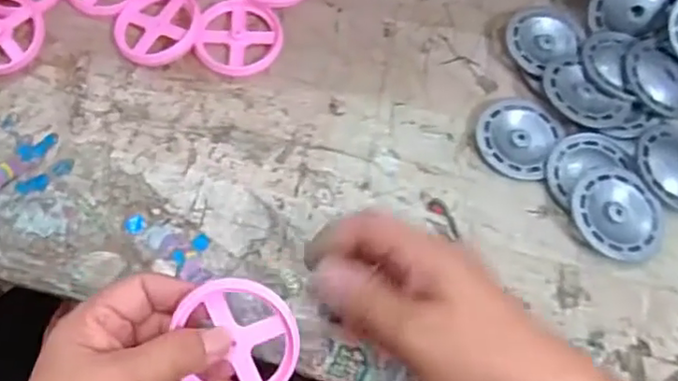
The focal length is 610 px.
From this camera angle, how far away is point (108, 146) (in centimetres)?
40.3

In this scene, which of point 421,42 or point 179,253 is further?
point 421,42

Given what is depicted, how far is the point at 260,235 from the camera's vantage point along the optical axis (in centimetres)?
38.8

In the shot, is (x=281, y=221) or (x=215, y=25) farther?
(x=215, y=25)

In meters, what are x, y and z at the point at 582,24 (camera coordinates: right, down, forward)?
(0.179, -0.125, 0.477)

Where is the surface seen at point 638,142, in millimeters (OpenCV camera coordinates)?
(193, -33, 429)

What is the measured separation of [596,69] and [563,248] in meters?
0.14

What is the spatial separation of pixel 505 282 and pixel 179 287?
0.20m

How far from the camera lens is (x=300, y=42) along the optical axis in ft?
1.50

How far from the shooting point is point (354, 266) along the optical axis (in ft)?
1.02

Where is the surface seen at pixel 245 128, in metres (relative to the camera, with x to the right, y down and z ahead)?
(-0.065, -0.043, 0.420)

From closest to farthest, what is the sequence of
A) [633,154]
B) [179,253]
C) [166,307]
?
[166,307] → [179,253] → [633,154]

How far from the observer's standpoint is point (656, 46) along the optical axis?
0.46 m

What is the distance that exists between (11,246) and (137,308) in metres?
0.13

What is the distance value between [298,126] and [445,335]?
0.19 metres

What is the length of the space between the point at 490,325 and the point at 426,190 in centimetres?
14.8

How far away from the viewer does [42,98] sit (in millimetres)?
414

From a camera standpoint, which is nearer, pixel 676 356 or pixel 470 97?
pixel 676 356

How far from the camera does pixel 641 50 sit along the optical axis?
1.479 feet

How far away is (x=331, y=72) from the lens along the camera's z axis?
1.466 feet

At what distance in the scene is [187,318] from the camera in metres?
0.30

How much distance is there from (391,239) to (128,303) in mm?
134

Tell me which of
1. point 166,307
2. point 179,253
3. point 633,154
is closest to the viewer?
point 166,307
